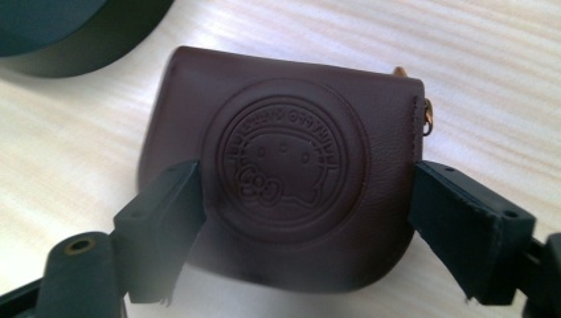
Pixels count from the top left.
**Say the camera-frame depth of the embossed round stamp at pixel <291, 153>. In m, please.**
Roughly 0.107 metres.

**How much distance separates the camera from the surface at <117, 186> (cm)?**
Roughly 14.4 centimetres.

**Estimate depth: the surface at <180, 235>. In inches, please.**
Roughly 3.0 inches.

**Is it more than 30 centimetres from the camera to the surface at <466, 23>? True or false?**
False.

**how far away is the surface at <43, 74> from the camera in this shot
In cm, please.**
Roughly 14.5 centimetres.

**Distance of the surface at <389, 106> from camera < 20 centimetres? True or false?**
True.

